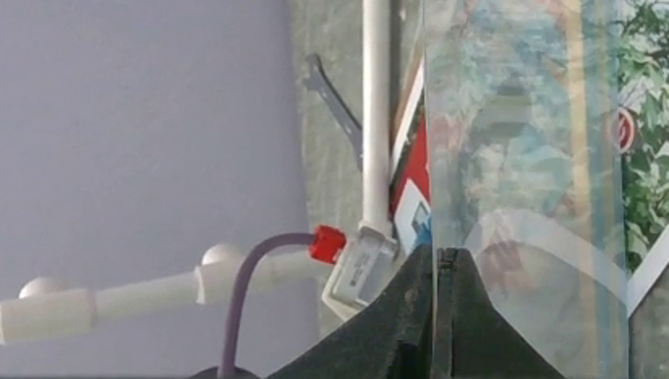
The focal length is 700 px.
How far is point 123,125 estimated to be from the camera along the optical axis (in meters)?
0.899

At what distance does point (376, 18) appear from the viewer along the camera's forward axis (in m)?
0.648

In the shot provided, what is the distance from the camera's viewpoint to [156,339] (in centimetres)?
88.9

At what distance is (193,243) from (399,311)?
83.2cm

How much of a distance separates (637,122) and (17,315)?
1.558ft

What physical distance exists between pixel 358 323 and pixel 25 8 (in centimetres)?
88.2

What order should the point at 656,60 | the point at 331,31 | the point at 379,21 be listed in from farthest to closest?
1. the point at 331,31
2. the point at 379,21
3. the point at 656,60

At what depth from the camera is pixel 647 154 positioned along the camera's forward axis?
0.369 metres

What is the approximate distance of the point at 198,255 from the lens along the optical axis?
36.02 inches

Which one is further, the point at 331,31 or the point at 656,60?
the point at 331,31

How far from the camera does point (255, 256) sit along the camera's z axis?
651mm

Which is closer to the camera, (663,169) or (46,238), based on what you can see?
(663,169)

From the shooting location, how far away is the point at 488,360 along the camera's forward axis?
3.27 inches

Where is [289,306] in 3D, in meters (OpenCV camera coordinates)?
(-0.054, 0.151, 0.941)

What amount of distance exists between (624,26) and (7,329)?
0.492 metres

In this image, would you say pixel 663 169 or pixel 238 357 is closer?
pixel 663 169

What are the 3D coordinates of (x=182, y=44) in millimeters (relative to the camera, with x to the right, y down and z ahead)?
(-186, -183, 930)

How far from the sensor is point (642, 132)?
372mm

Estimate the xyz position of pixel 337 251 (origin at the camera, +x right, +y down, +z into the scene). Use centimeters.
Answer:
(0.6, 5.6, 65.2)

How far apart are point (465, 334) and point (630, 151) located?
0.331m

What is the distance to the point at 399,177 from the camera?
2.186 ft

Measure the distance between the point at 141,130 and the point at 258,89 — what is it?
0.501ft

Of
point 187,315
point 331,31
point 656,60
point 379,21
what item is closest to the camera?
point 656,60
